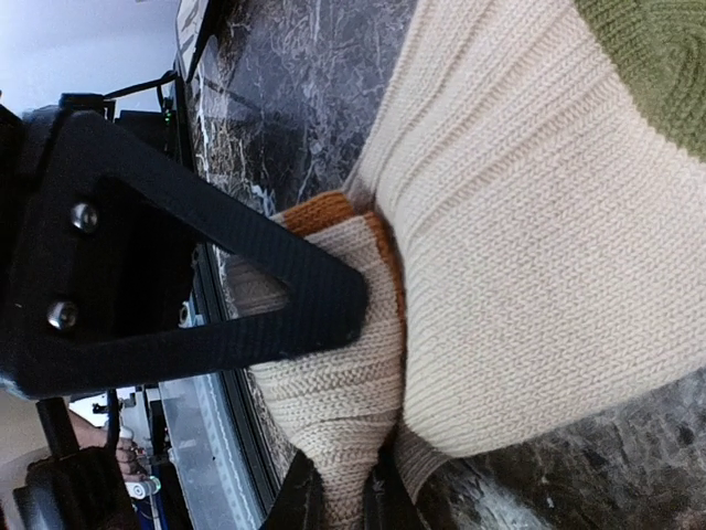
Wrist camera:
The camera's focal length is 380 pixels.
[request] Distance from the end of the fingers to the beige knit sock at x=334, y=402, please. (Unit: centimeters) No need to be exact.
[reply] 3
